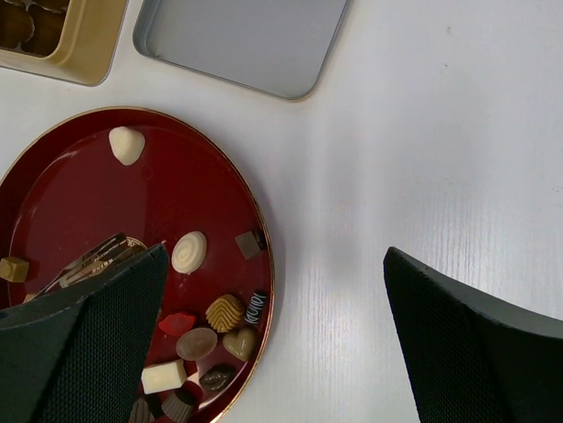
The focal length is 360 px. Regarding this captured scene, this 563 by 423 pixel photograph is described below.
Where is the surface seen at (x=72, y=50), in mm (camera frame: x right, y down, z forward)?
(-181, -139, 306)

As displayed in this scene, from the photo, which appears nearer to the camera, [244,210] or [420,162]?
[420,162]

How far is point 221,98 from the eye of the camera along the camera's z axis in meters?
0.321

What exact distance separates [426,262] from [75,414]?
25.0 cm

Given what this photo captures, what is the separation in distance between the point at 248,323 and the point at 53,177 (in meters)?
0.246

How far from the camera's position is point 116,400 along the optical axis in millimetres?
105

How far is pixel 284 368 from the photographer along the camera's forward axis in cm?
29.6

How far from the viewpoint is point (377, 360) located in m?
0.280

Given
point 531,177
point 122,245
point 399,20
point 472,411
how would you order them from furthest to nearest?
1. point 122,245
2. point 399,20
3. point 531,177
4. point 472,411

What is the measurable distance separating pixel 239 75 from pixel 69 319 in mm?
278

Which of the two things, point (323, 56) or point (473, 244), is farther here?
point (323, 56)

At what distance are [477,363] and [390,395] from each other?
0.229 metres

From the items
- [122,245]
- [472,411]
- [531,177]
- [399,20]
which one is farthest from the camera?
[122,245]

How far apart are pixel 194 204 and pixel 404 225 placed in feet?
0.586

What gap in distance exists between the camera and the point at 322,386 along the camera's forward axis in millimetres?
288

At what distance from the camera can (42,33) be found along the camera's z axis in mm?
317

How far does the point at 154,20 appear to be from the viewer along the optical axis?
0.340 meters

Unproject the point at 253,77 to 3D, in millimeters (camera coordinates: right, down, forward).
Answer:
(-25, -118, 314)

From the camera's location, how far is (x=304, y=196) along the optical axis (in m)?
0.300

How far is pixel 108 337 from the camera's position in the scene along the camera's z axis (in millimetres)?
99

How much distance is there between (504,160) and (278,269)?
195 millimetres

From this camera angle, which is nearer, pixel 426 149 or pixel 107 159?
pixel 426 149

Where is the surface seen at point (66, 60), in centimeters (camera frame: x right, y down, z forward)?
(-18.7, -13.1, 30.7)
